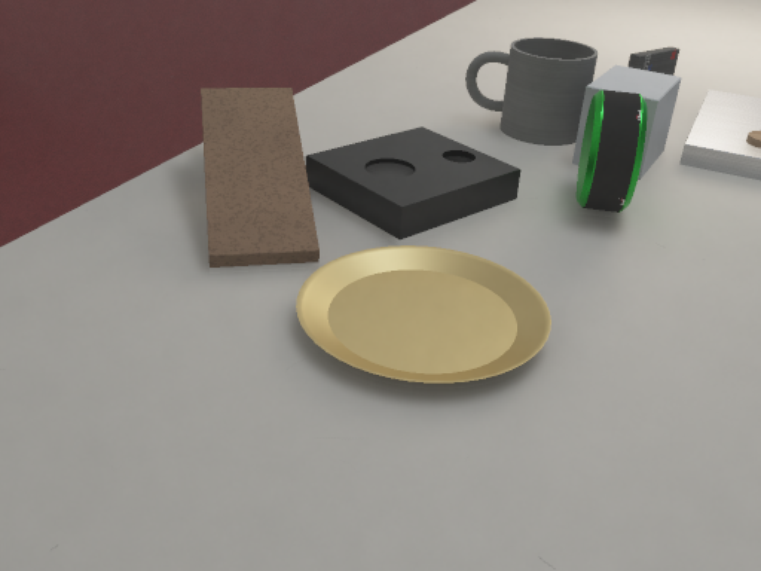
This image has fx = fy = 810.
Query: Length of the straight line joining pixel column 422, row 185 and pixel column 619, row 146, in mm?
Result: around 135 mm
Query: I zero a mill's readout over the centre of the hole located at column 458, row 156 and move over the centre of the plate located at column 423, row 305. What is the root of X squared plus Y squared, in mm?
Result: around 196 mm
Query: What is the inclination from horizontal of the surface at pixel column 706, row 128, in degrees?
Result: around 0 degrees
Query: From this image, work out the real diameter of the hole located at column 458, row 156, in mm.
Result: around 25 mm
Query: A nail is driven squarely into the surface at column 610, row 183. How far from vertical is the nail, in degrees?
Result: around 79 degrees
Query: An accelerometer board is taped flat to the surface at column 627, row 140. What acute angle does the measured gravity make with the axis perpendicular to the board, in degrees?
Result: around 58 degrees
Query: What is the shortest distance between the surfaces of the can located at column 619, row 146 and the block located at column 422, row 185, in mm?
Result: around 44 mm
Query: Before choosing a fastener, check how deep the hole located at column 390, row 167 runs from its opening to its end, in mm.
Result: around 4 mm
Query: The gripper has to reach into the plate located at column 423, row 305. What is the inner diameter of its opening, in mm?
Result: around 139 mm
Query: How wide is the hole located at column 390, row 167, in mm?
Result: around 37 mm
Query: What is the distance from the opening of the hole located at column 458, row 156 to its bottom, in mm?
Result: around 5 mm
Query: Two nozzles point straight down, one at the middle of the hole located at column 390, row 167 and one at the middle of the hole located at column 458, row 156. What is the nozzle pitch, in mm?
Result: around 60 mm
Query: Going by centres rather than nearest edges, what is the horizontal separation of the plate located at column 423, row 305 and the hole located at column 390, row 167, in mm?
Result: around 164 mm
